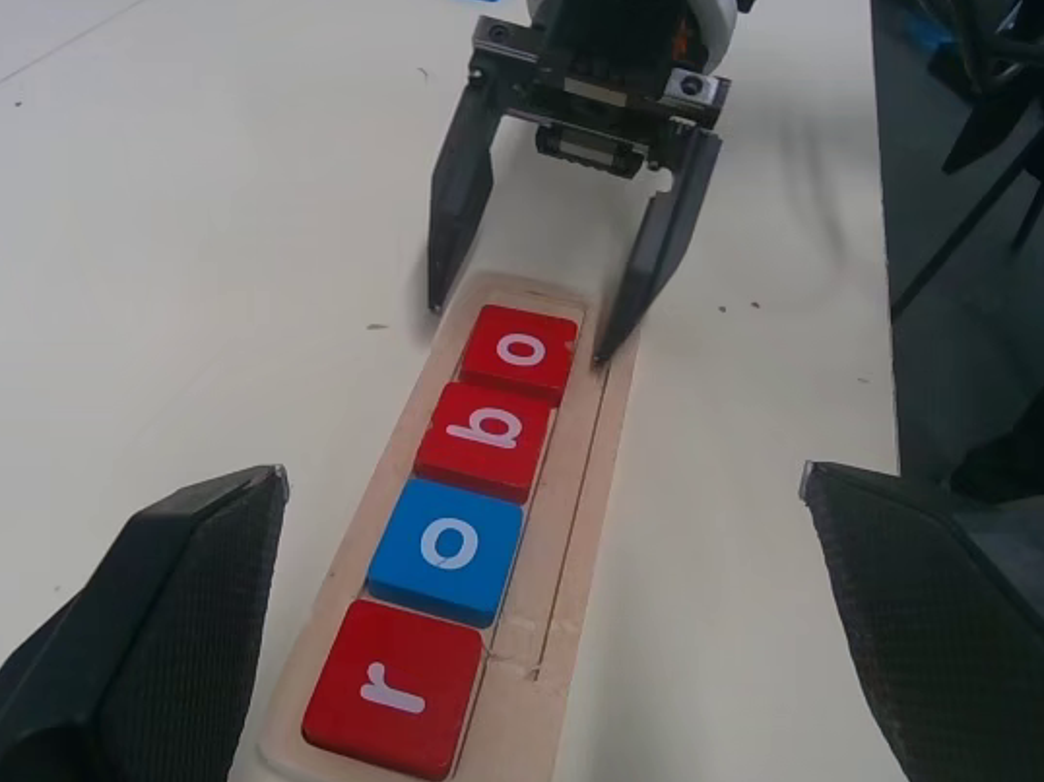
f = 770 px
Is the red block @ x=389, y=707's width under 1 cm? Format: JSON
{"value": false}

